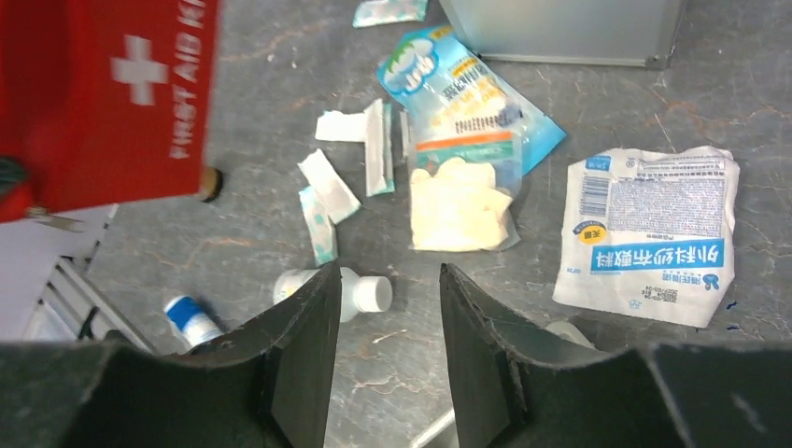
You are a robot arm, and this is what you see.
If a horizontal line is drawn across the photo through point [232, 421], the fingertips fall above it.
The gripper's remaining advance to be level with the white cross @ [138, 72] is 4.9 inches.
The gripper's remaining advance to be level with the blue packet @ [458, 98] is 8.5 inches.
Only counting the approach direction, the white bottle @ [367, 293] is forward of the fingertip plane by 3.1 inches.
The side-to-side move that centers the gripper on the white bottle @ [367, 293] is 0.8 inches left.
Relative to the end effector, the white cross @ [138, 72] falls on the left.
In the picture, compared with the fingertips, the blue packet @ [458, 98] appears higher.
